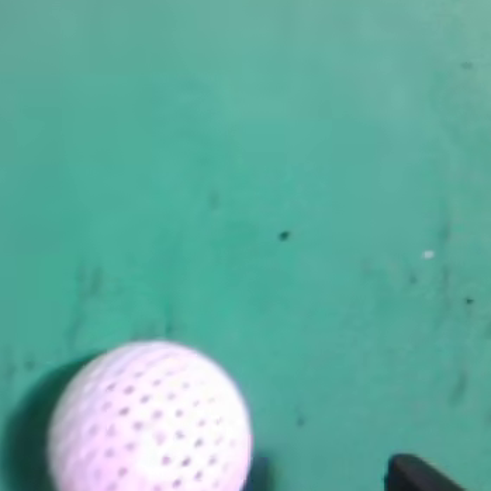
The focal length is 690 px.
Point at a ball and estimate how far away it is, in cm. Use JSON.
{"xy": [149, 443], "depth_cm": 12.9}
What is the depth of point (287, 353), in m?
0.16
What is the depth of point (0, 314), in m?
0.16
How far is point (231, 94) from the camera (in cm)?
14.7
